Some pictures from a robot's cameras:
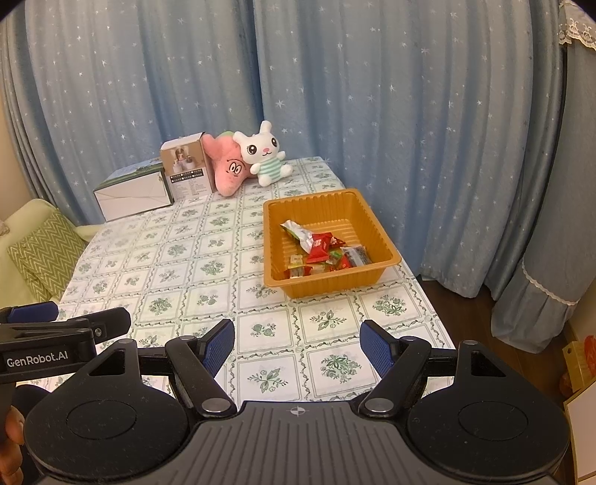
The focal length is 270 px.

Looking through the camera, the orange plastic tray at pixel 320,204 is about 61.4 centimeters away.
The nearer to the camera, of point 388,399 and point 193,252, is point 388,399.
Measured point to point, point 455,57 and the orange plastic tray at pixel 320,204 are 79.1 centimeters apart.
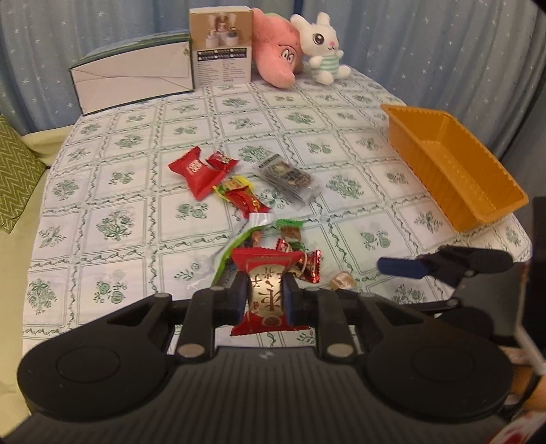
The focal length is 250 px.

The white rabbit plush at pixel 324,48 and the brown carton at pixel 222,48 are 23.4 centimeters apart.
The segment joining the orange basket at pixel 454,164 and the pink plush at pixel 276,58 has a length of 44.5 centimeters.
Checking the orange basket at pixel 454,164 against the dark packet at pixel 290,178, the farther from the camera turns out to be the orange basket.
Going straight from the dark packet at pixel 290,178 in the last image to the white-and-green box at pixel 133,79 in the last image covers 40.9 centimeters.
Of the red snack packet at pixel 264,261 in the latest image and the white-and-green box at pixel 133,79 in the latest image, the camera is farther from the white-and-green box.
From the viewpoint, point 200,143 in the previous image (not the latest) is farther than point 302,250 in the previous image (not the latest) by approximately 17.1 centimeters.
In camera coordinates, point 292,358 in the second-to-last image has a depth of 37.7 centimeters.
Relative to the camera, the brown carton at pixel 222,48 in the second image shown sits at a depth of 45.9 centimeters.
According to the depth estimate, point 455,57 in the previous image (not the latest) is 68.1 centimeters from the camera.
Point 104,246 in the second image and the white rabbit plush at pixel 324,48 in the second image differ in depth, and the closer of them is point 104,246 in the second image.
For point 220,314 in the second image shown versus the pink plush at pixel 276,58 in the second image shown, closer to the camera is point 220,314 in the second image shown.
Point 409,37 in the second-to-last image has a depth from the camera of 65.6 centimeters.
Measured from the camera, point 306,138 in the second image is 39.8 centimeters away.
